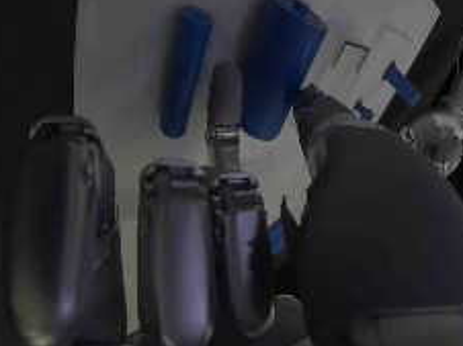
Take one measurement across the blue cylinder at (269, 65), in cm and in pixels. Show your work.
Physical size ≈ 2.9 cm
Edges: (247, 55), (301, 79)
Apparent size = sqrt((301 - 247)^2 + (79 - 55)^2) = 59 px
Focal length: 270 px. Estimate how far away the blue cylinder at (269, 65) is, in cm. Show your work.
Distance from the camera = focal length * physical size / apparent size = 270 * 2.9 / 59 = 13.3 cm
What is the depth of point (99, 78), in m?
0.10
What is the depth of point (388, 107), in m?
0.40
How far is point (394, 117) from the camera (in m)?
0.46
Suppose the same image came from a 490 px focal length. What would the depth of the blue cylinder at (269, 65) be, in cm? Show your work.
Distance from the camera = focal length * physical size / apparent size = 490 * 2.9 / 59 = 24.1 cm
